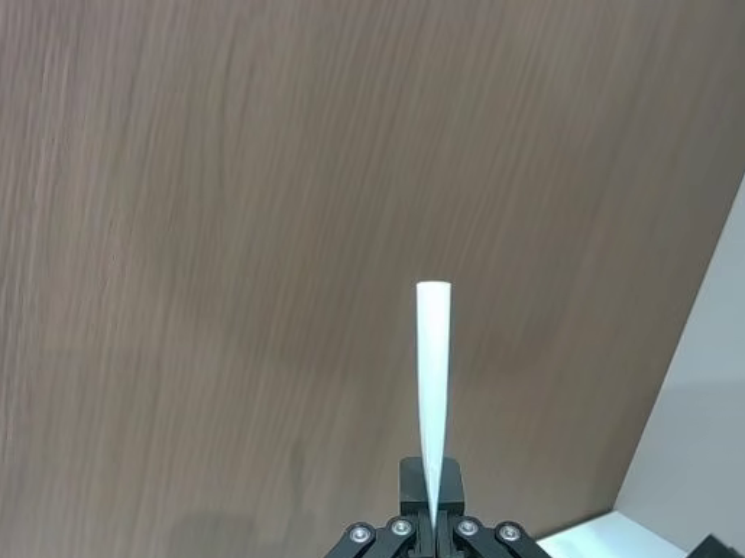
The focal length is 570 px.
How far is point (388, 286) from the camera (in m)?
0.358
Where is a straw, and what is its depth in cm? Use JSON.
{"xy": [433, 391], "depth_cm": 16.4}
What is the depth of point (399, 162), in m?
0.329
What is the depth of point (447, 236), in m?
0.375
